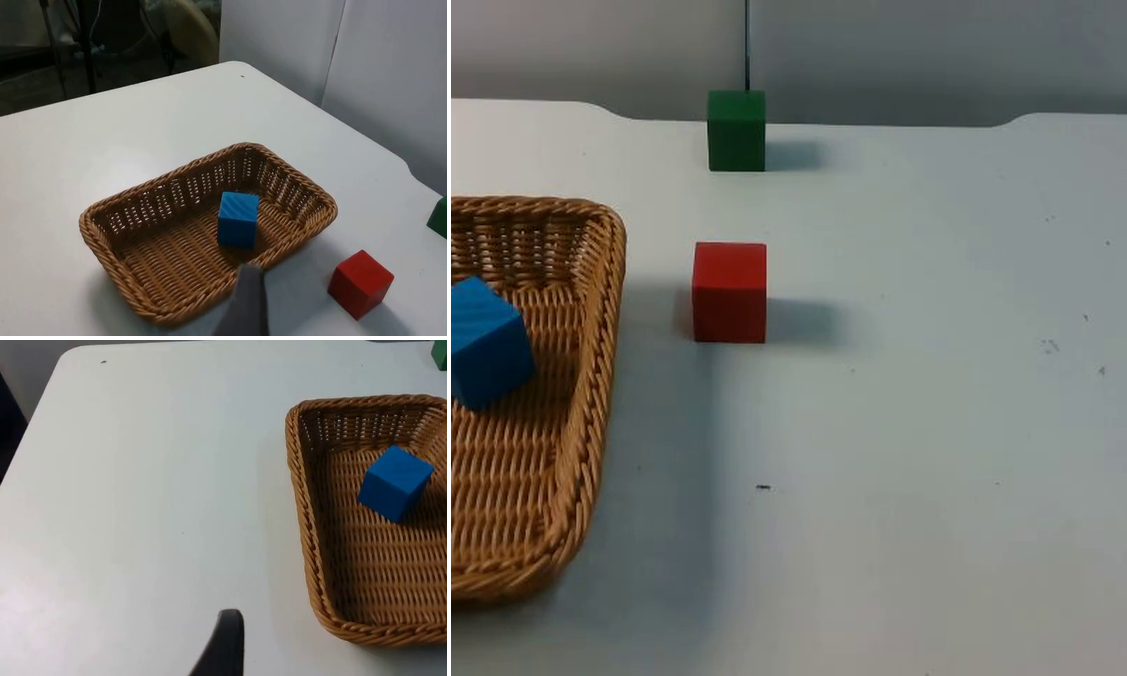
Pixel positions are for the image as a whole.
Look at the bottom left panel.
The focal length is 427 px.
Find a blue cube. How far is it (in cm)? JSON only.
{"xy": [395, 482], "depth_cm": 43.0}
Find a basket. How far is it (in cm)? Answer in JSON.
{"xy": [306, 515], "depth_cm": 41.3}
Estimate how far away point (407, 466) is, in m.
0.442
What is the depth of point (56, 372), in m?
0.707
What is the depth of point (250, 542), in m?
0.473
